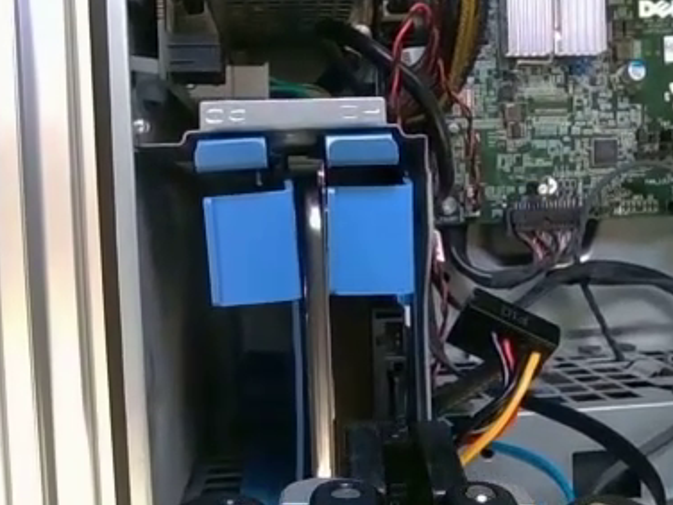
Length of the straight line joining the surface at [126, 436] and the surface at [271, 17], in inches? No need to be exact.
7 inches

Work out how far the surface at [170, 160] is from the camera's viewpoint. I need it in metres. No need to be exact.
0.17 metres

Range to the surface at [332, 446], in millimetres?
178 millimetres

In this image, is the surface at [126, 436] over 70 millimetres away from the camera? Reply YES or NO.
YES

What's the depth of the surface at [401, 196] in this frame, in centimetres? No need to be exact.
17 centimetres

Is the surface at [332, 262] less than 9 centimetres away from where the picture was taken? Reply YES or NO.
NO

